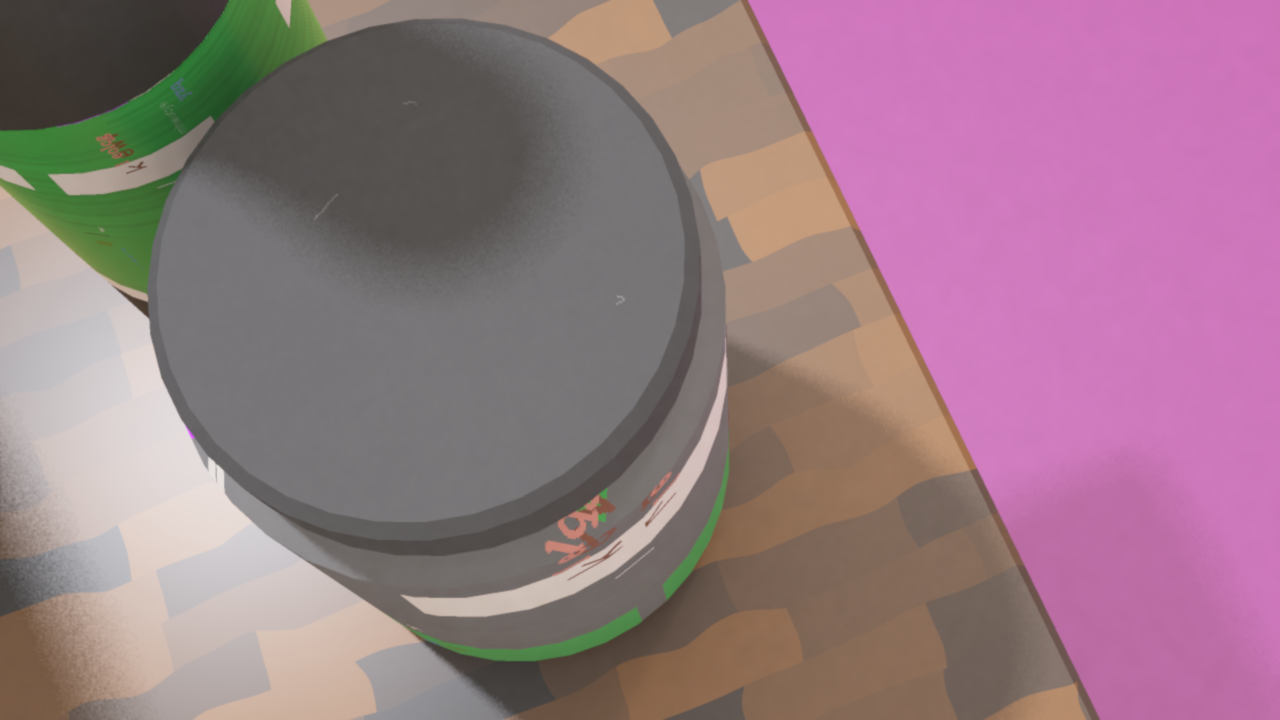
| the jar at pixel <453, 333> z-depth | 0.21 metres |
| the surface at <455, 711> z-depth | 0.30 metres |
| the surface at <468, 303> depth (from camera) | 0.21 metres |
